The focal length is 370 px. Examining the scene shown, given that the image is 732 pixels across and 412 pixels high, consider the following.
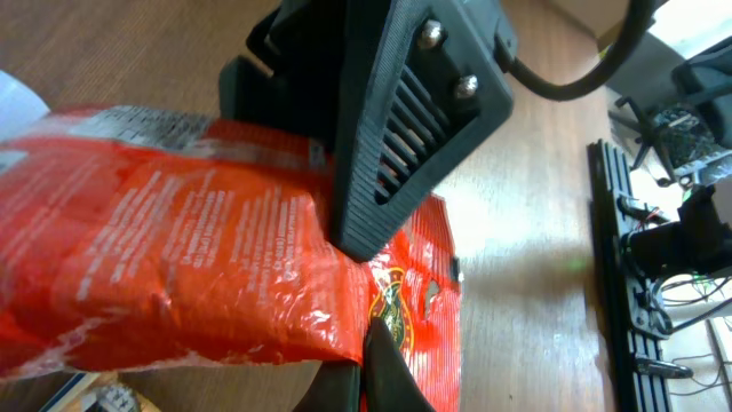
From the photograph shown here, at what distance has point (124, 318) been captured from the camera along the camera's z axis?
0.227ft

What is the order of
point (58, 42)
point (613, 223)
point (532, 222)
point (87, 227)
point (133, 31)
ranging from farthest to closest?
point (613, 223), point (532, 222), point (133, 31), point (58, 42), point (87, 227)

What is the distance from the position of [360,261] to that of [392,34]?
60 mm

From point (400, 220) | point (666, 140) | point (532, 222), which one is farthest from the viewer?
point (666, 140)

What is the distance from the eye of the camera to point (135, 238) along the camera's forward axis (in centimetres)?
7.7

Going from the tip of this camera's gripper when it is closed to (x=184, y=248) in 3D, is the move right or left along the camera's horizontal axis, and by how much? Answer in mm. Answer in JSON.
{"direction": "left", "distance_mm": 38}

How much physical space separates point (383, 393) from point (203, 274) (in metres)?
0.043

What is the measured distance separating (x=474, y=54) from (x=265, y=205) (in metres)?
0.079

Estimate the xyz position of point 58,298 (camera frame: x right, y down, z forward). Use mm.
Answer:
(-57, 17, 67)

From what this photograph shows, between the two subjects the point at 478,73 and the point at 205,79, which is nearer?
the point at 478,73

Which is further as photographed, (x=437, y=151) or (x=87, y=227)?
(x=437, y=151)

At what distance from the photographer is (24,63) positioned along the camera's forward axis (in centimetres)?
29.1

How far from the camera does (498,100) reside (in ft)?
0.400

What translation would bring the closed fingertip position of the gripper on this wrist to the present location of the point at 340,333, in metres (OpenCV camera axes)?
(-0.005, -0.007, -0.018)

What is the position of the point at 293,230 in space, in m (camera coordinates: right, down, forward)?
(-0.018, 0.006, 0.088)

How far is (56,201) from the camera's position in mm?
78

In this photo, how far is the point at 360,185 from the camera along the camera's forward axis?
0.331 feet

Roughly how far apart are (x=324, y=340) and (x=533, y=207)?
46.6cm

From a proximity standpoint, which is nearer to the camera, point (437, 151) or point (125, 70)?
point (437, 151)

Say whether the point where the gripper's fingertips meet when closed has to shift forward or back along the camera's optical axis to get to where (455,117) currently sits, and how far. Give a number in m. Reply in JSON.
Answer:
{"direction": "forward", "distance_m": 0.026}

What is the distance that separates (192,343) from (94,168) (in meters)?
0.050

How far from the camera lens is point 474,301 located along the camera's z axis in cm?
38.4

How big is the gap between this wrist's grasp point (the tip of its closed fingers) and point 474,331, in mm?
309

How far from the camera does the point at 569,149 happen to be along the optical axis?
57.1cm

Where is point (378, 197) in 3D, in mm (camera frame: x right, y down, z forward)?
(3, -3, 107)

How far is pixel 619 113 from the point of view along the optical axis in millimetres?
2202

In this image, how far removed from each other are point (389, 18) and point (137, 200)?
7.5 centimetres
